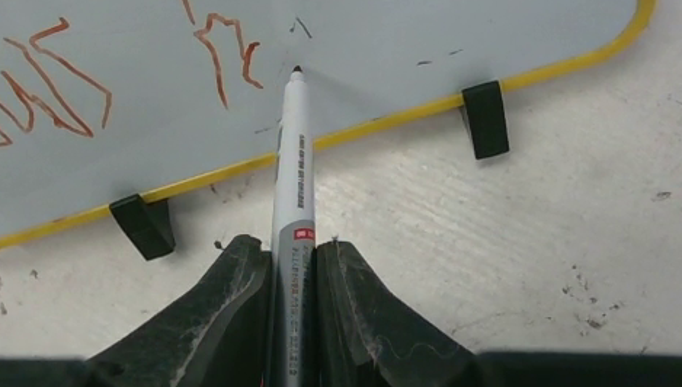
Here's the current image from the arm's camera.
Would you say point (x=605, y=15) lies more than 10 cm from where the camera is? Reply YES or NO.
YES.
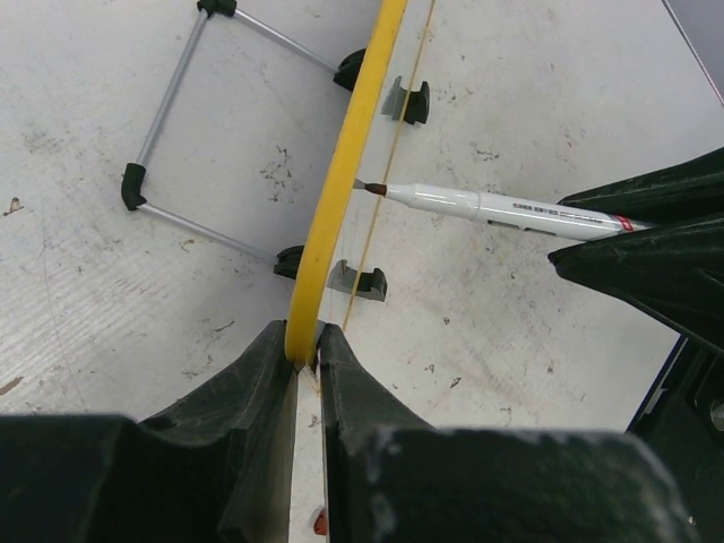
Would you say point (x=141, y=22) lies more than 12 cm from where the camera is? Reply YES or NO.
YES.
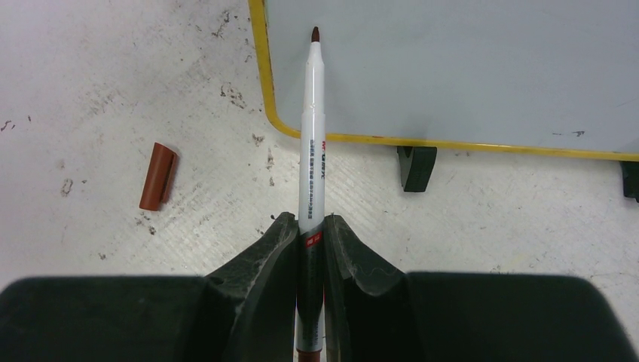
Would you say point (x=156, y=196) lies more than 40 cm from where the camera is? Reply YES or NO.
NO.
